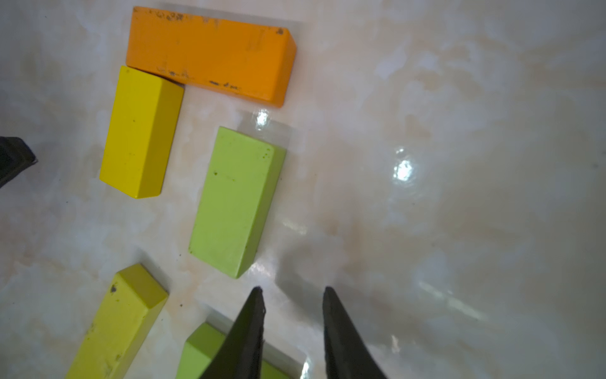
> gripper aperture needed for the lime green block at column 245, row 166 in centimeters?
3.2
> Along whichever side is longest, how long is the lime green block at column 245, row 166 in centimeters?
5.9
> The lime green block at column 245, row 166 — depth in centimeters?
9.3
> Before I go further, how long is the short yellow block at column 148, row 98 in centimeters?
5.9
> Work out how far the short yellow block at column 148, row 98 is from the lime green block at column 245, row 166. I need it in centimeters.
6.3
